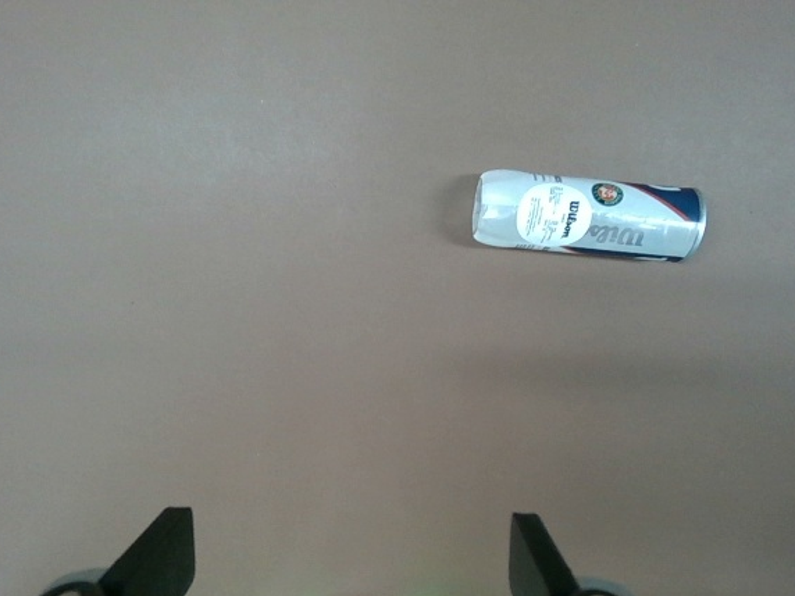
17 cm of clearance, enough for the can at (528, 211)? Yes.
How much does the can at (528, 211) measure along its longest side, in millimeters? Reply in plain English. The estimate for the length of the can at (528, 211) is 223 mm.
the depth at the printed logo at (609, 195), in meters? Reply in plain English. In camera coordinates, the printed logo at (609, 195) has a depth of 0.508 m.
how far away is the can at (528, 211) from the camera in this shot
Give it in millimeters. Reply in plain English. Looking through the camera, the can at (528, 211) is about 508 mm away.
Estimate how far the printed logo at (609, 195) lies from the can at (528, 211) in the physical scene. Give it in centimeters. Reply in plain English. In the real scene, the can at (528, 211) and the printed logo at (609, 195) are separated by 7.9 cm, point to point.
